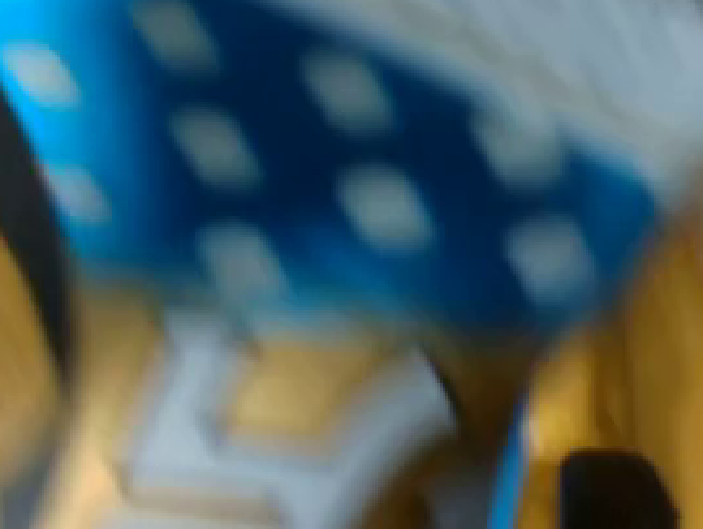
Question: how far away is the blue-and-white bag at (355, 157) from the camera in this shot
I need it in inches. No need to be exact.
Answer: About 3 in

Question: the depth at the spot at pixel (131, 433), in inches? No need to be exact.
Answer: About 4 in

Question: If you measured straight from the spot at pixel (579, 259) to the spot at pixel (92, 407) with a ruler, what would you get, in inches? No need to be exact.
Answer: About 1 in

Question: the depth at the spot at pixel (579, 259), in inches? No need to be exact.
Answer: About 4 in

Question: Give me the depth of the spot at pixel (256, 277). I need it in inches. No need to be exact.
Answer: About 4 in

